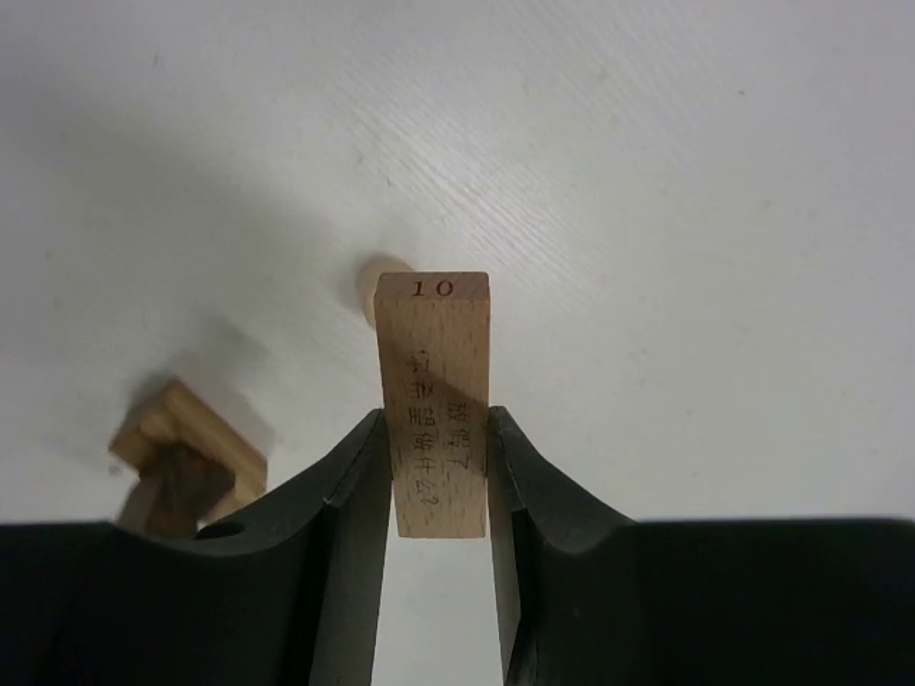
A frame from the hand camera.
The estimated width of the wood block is 23 mm.
